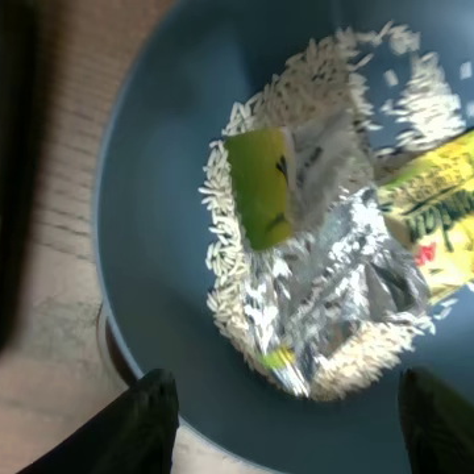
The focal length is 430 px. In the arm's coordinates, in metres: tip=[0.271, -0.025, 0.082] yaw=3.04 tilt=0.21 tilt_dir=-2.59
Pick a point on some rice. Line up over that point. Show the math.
Rice: at (319, 84)
Where the gripper would land: (252, 256)
Offset right in the picture ≈ 0.025 m
Offset up in the picture ≈ 0.065 m
Picture right, in the arm's axes = (cos(yaw), sin(yaw)) = (cos(3.04), sin(3.04)) = (-0.995, 0.101)
Picture up, in the arm's axes = (-sin(yaw), cos(yaw)) = (-0.101, -0.995)
Move = offset right * picture right + offset up * picture up = 0.025 * (-0.995, 0.101) + 0.065 * (-0.101, -0.995) = (-0.031, -0.062) m
Goal = tip + move = (0.271, -0.025) + (-0.031, -0.062) = (0.240, -0.087) m
Distance to move = sqrt((-0.031)^2 + (-0.062)^2) = 0.069 m
Lined up to begin with (within 0.02 m)? 0.069 >= 0.02, so no
